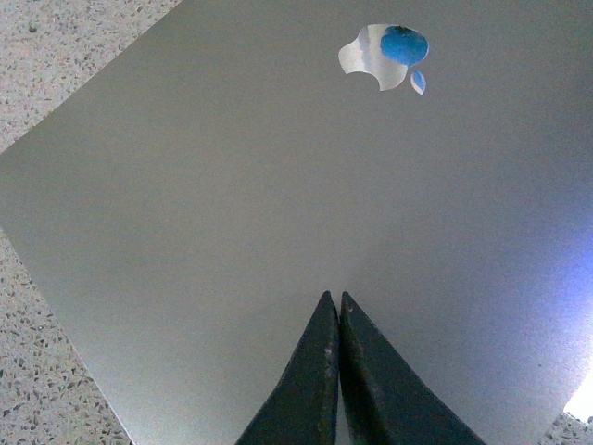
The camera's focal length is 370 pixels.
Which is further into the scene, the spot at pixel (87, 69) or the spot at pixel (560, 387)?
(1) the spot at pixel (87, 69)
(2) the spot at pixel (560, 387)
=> (1)
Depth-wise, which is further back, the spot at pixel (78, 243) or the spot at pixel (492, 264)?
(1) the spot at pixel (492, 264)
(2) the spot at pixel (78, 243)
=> (2)
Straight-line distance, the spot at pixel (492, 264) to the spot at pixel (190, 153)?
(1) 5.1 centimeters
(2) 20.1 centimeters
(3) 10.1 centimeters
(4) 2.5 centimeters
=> (3)
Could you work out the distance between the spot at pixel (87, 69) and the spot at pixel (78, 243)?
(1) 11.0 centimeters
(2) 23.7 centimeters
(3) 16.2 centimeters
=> (1)
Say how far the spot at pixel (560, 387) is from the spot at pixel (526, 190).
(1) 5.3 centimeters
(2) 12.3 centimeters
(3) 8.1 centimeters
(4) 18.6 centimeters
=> (1)
